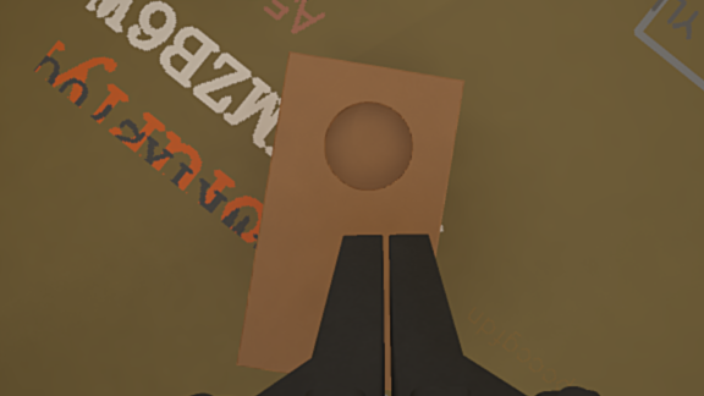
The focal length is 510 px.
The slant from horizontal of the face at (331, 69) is 0 deg.
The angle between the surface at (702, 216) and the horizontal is 0 deg.
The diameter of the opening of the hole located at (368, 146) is 0.9 in.
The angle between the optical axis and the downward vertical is 6 deg.
